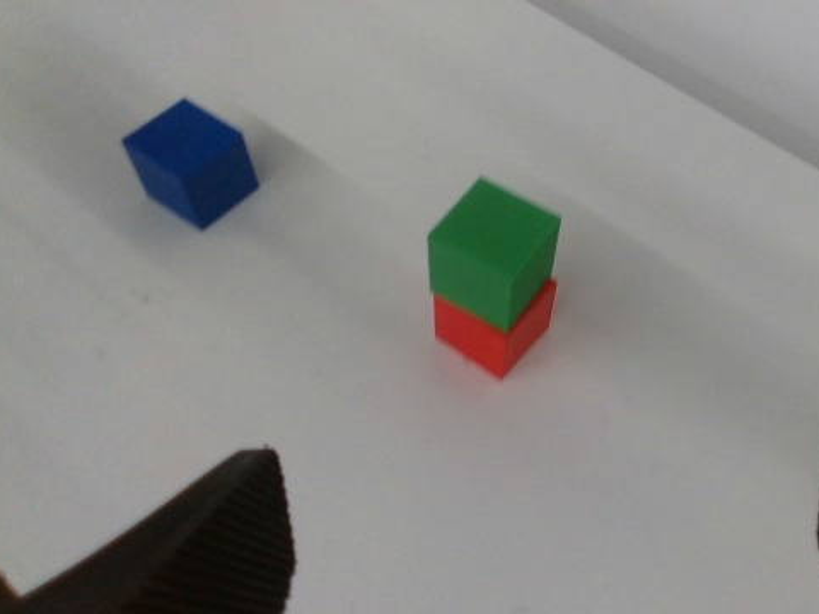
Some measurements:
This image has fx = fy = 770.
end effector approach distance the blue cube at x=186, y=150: 13.9 in
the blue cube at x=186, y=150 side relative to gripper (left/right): Left
